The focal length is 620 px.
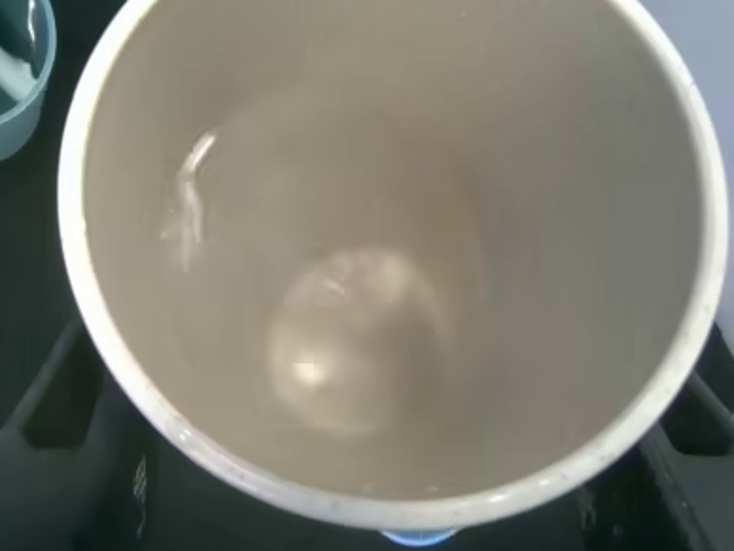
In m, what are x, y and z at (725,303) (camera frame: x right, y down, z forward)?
(0.312, 0.025, 0.564)

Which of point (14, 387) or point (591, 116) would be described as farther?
point (14, 387)

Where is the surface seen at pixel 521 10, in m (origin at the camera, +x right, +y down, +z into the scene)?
(0.023, -0.041, 0.097)

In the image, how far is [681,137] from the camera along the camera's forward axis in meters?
0.09

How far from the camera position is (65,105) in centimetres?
29.7

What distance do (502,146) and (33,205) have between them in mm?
257

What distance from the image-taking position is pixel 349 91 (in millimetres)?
119

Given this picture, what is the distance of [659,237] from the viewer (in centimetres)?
8.9

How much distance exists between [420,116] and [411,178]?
14 mm

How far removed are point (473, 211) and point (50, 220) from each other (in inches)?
9.65

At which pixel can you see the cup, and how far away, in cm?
(390,167), 13.1 cm

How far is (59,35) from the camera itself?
11.59 inches

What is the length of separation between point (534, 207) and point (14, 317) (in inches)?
10.51

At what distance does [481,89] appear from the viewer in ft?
0.37

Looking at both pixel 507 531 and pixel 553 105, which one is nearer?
pixel 553 105

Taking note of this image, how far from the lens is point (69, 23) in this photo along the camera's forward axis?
0.30 meters

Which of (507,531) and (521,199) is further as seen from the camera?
(507,531)

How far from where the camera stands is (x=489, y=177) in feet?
0.40
